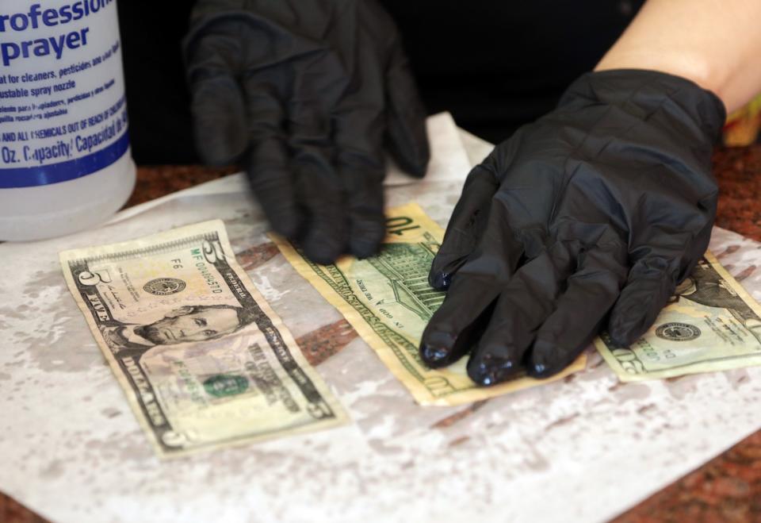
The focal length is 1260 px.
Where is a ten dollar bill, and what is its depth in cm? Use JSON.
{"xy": [400, 308], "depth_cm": 46.5}
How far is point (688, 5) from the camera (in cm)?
55.3
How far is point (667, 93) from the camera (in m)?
0.517
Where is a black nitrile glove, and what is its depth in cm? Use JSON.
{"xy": [577, 227], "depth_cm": 46.7}
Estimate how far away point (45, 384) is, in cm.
42.6
